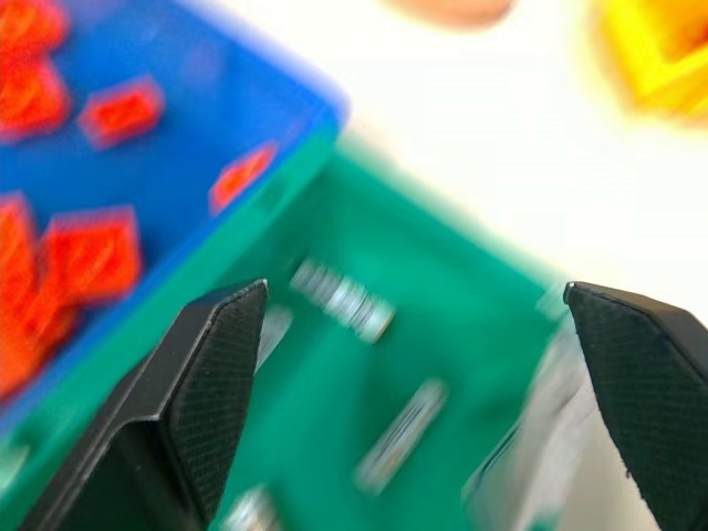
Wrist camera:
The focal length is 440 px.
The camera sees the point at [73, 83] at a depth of 8.4 in.
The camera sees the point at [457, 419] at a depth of 7.1 in.
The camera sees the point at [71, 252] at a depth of 6.8 in.
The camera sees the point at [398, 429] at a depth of 7.0 in.
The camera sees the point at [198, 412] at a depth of 2.5 in.
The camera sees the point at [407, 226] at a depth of 6.4 in.
